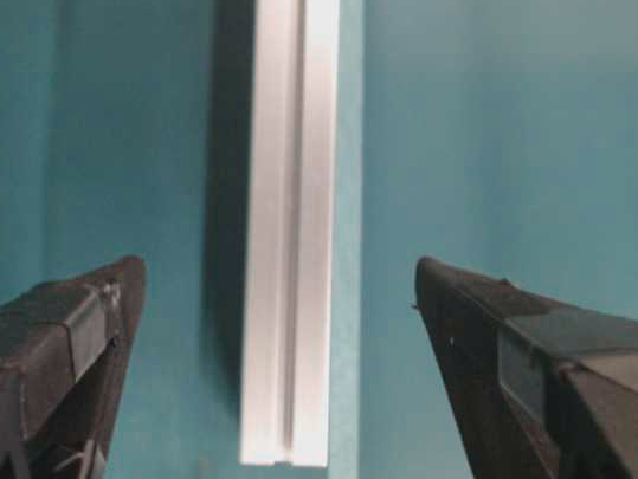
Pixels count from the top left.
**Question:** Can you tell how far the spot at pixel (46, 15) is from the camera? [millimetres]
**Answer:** approximately 318 mm

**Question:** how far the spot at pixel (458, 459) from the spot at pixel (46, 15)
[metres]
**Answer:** approximately 0.249 m

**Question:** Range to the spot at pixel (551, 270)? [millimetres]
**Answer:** approximately 309 mm

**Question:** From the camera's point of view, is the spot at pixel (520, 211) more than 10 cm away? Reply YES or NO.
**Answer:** YES

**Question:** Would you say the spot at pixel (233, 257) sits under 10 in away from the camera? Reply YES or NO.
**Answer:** NO

